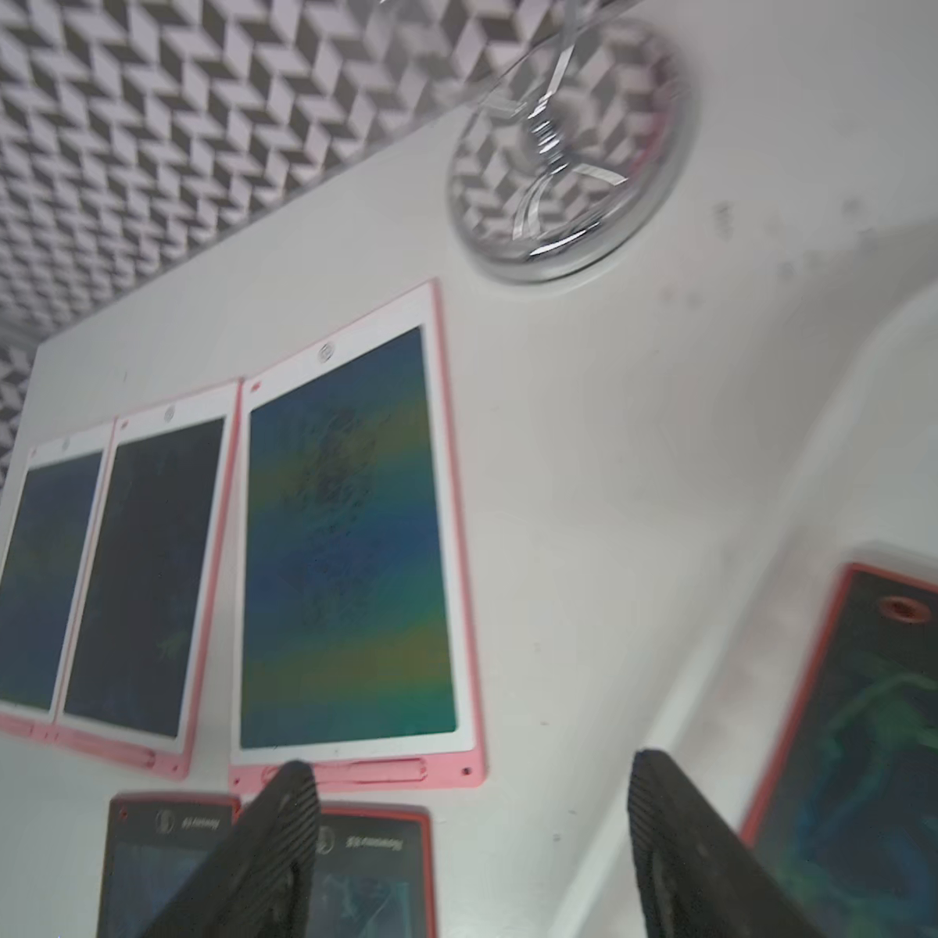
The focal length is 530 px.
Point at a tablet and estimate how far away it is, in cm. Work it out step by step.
Pixel: (358, 698)
Opposite edges: (346, 328), (358, 786)
Size in the image = sqrt((358 - 346)**2 + (786 - 328)**2) = 458 px
Physical size ~ 25.4 cm
Distance = focal length * physical size / size in the image = 530 * 25.4 / 458 = 29.4 cm
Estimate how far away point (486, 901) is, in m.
0.226
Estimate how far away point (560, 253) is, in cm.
27.8
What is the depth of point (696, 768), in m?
0.196
